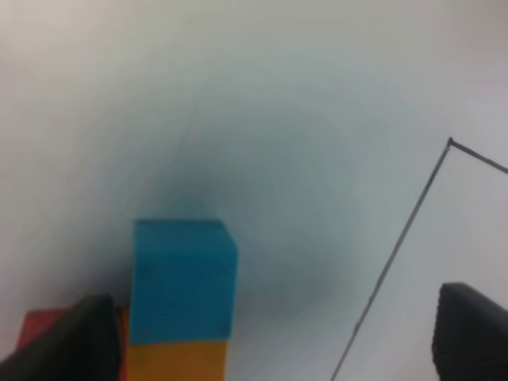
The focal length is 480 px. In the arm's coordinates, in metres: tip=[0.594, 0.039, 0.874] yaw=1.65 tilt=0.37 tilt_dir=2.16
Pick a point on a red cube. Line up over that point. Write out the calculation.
Red cube: at (35, 325)
Going straight down, the gripper lands at: (186, 220)
Error right in the picture ≈ -0.060 m
Error up in the picture ≈ -0.039 m
Picture right, in the arm's axes = (cos(yaw), sin(yaw)) = (cos(1.65), sin(1.65)) = (-0.079, 0.997)
Picture up, in the arm's axes = (-sin(yaw), cos(yaw)) = (-0.997, -0.079)
Move = error right × picture right + error up × picture up = -0.060 × (-0.079, 0.997) + (-0.039) × (-0.997, -0.079) = (0.044, -0.057) m
Goal = tip + move = (0.594, 0.039) + (0.044, -0.057) = (0.638, -0.018) m
Distance to move = √(0.044² + (-0.057)²) = 0.072 m
Lined up to begin with (within 0.02 m)? 0.072 ≥ 0.02, so no
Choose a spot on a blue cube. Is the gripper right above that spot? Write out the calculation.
Blue cube: at (182, 279)
Going straight down, the gripper lands at: (186, 220)
Error right in the picture ≈ -0.009 m
Error up in the picture ≈ -0.012 m
Picture right, in the arm's axes = (cos(yaw), sin(yaw)) = (cos(1.65), sin(1.65)) = (-0.079, 0.997)
Picture up, in the arm's axes = (-sin(yaw), cos(yaw)) = (-0.997, -0.079)
Move = error right × picture right + error up × picture up = -0.009 × (-0.079, 0.997) + (-0.012) × (-0.997, -0.079) = (0.013, -0.008) m
Goal = tip + move = (0.594, 0.039) + (0.013, -0.008) = (0.607, 0.031) m
Distance to move = √(0.013² + (-0.008)²) = 0.015 m
Lined up (within 0.02 m)? 0.015 < 0.02, so yes
